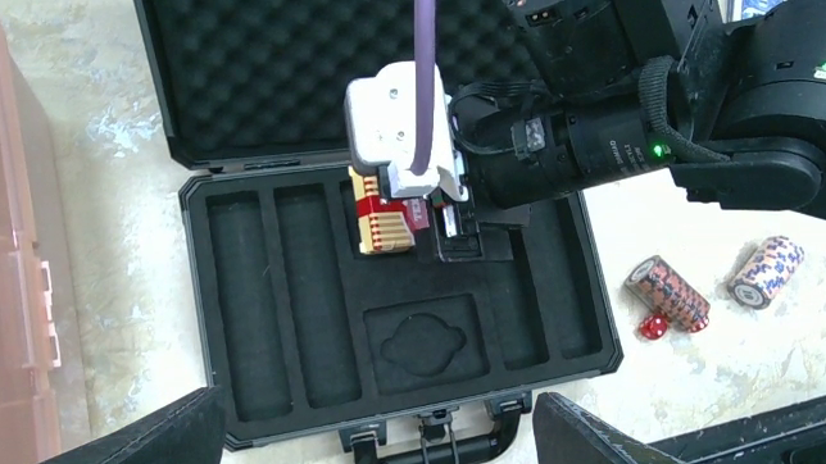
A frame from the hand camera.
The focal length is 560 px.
**Report the distance the black case near (357, 340) lies ahead of the fingertips along the gripper's heading.
[1] 80.4 cm [2] 30.2 cm [3] 49.3 cm [4] 18.5 cm**
4

**Determine the left-right offset of the black case near (357, 340) from the fingertips.
[1] left: 3.1 cm [2] right: 3.1 cm**
1

